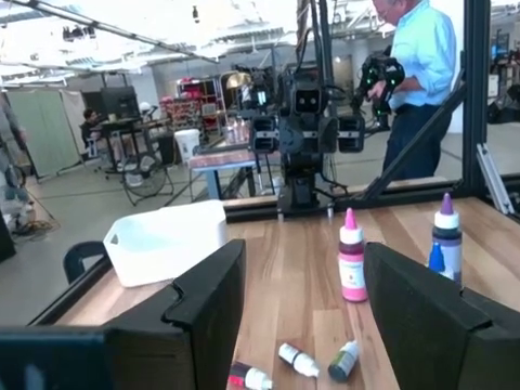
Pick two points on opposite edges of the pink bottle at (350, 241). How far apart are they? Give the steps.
Actual span ≈ 12.2 cm
Edge pixels: (348, 208), (354, 301)
Span in pixels = √((354 − 348)² + (301 − 208)²) = 93 px
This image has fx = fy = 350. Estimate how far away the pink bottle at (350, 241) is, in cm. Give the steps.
Depth = focal length × actual span ÷ span in pixels = 350 × 12.2 ÷ 93 = 45.9 cm
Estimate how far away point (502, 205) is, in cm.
66.4
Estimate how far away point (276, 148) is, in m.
0.603
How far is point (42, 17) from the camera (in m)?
4.528
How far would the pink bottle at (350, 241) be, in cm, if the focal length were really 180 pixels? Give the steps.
Depth = focal length × actual span ÷ span in pixels = 180 × 12.2 ÷ 93 = 23.6 cm
